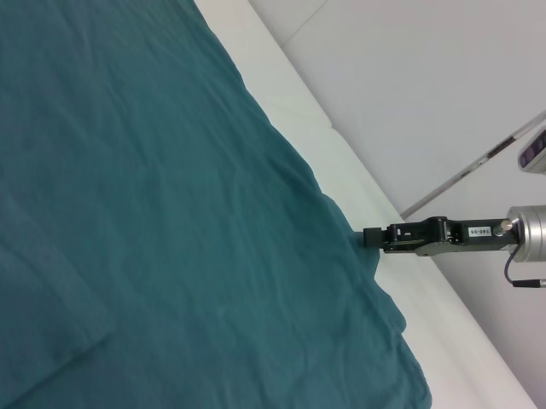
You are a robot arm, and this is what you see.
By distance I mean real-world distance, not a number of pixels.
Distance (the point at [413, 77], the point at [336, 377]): 58.5cm
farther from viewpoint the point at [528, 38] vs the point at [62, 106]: the point at [528, 38]
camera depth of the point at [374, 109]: 85.5cm
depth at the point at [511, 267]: 76.1cm
